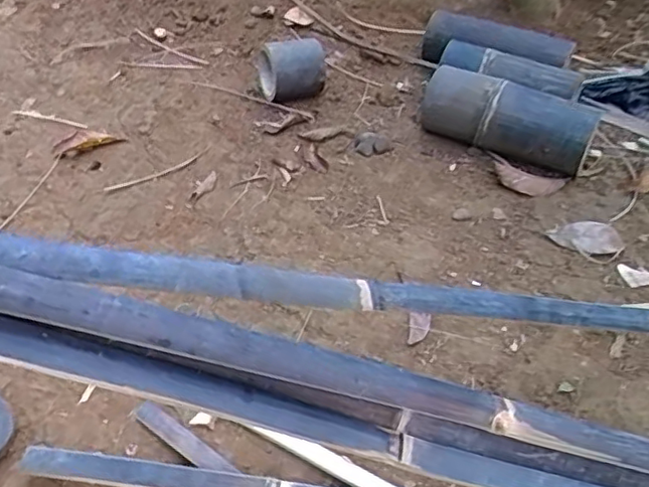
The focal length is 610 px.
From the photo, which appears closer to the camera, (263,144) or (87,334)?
(87,334)

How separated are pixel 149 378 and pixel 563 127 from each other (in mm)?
718

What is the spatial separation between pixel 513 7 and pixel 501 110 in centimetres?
51.6

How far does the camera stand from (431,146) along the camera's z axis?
976 mm

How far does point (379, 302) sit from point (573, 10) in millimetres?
1195

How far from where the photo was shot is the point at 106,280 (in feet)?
1.340

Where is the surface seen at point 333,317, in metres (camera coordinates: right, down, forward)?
(0.010, 0.086, 0.711)

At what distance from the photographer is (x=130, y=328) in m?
0.383

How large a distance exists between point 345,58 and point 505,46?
11.13 inches

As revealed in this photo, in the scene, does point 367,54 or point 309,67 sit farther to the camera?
point 367,54

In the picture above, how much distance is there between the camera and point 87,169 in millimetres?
885

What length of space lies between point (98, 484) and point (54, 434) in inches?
3.11

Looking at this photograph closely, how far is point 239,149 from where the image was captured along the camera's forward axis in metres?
0.947

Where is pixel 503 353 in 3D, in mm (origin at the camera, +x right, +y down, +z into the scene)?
(201, 124, 689)

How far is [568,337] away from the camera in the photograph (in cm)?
70.8

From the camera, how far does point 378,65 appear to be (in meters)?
1.138

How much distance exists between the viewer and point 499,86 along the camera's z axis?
0.924 m

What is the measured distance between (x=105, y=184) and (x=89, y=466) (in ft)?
1.410

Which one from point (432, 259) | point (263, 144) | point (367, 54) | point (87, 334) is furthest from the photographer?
point (367, 54)

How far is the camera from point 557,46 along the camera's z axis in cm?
104.2

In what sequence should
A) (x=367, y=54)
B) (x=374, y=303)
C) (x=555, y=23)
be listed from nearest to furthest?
1. (x=374, y=303)
2. (x=367, y=54)
3. (x=555, y=23)

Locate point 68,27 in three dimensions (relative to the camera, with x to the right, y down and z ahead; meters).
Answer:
(-0.487, -0.411, 1.169)
